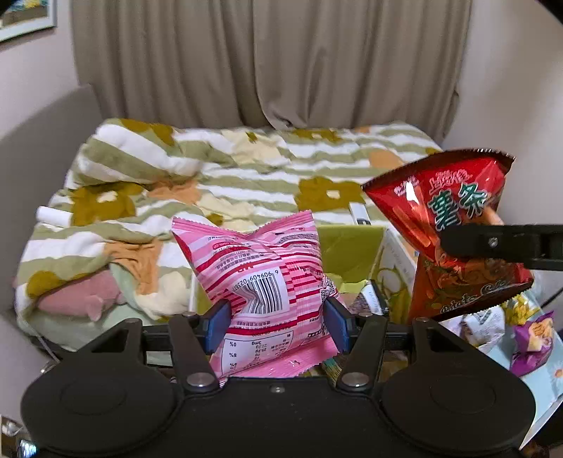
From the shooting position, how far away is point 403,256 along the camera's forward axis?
306 millimetres

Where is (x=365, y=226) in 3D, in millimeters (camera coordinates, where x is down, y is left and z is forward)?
(-23, -117, 336)

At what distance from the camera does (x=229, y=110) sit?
4.272 ft

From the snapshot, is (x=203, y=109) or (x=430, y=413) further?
(x=203, y=109)

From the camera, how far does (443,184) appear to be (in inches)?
5.43

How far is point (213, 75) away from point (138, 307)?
117.0cm

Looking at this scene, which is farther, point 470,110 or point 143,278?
point 470,110

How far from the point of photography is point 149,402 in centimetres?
4.7

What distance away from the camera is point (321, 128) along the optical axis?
1.37 m

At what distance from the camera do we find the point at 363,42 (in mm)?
1029

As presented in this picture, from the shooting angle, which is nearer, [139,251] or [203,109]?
[139,251]

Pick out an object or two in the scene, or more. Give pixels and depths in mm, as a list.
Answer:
- pink bag (262,282): 129 mm
- yellow-green box (348,250): 356 mm

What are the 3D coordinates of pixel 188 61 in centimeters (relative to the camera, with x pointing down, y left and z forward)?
(-94.3, 46.3, 106.1)

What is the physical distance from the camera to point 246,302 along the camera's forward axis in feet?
0.43

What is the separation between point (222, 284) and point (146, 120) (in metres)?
1.52

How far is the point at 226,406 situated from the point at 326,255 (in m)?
0.32

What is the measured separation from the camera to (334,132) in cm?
127.9

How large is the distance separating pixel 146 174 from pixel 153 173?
0.03 meters
